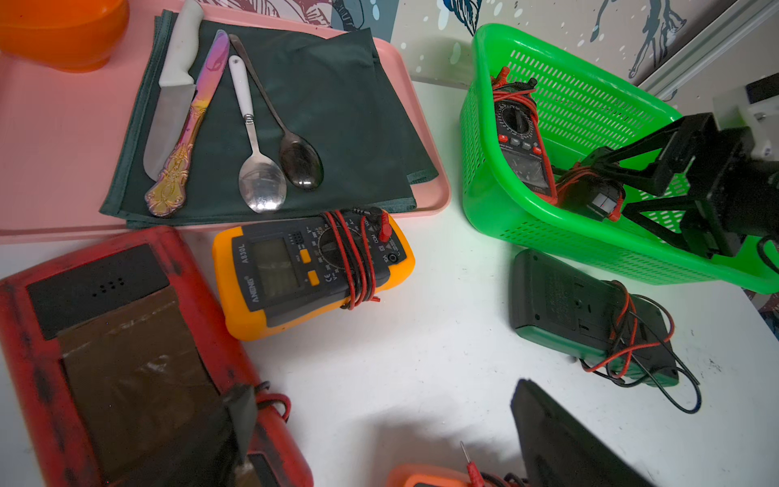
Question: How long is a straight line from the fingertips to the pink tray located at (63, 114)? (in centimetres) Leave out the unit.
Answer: 32.3

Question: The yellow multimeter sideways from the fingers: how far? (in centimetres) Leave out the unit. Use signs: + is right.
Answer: -6.7

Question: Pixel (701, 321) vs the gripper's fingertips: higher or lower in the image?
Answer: higher

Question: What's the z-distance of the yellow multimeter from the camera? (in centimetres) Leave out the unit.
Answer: 17.8

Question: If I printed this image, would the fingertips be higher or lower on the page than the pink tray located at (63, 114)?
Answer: lower

